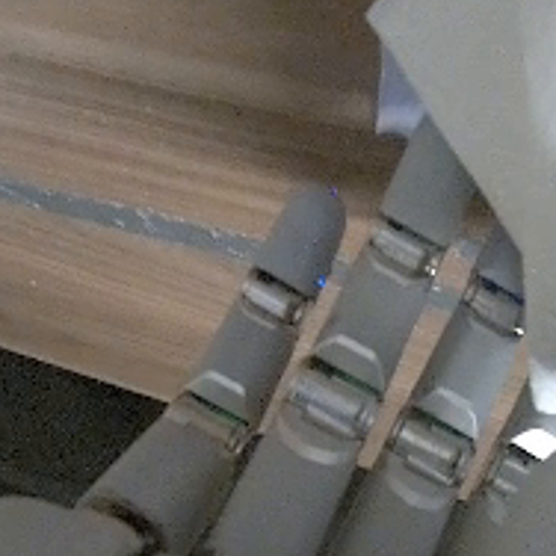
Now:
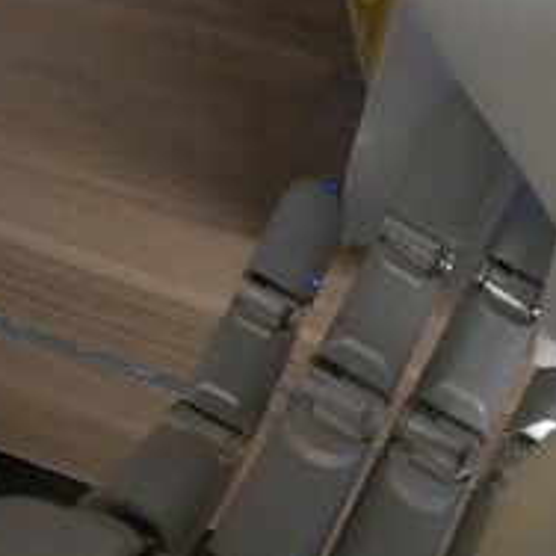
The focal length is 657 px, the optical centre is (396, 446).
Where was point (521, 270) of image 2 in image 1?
moved
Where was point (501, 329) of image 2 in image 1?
moved
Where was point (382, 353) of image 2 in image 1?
moved
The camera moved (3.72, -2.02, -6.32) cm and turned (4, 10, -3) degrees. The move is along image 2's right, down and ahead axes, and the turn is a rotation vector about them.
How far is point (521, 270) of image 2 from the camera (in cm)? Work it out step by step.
Same point in image 1: it moved, so can't triangulate
Estimated depth ~ 11.0 cm
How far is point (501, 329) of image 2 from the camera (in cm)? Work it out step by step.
Same point in image 1: it moved, so can't triangulate
Estimated depth ~ 11.1 cm
